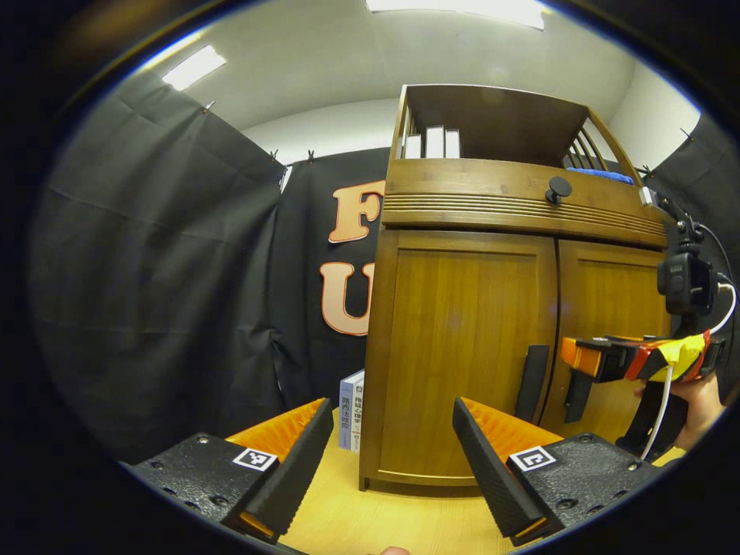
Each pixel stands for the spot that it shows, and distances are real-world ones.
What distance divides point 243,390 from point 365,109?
2129 mm

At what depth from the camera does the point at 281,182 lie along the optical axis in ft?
4.03

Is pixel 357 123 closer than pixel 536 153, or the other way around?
pixel 536 153

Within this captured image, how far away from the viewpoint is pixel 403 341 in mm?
338

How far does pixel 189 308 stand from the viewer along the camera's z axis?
0.72m

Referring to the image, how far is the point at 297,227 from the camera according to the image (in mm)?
1127

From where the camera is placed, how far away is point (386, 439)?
0.32 meters

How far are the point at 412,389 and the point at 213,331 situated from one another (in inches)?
32.50

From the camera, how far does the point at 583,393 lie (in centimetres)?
20.8

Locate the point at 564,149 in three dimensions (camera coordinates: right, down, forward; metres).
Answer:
(0.690, -0.544, 0.571)

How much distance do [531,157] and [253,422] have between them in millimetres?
1671

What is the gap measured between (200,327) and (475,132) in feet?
4.15

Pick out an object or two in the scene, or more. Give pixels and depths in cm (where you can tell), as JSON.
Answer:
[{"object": "blue cloth", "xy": [605, 174]}, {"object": "black knob", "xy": [559, 187], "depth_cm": 26.5}, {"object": "book", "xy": [347, 408], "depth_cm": 54.1}, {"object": "wooden table", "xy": [381, 524]}, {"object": "wooden shoe cabinet", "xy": [519, 324], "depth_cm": 29.7}]

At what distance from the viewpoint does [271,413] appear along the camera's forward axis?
0.89 metres

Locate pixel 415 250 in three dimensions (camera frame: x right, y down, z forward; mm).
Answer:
(67, -46, 356)

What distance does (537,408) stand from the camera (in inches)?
9.99

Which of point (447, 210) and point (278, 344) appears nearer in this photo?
point (447, 210)

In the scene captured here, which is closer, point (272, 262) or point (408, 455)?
point (408, 455)
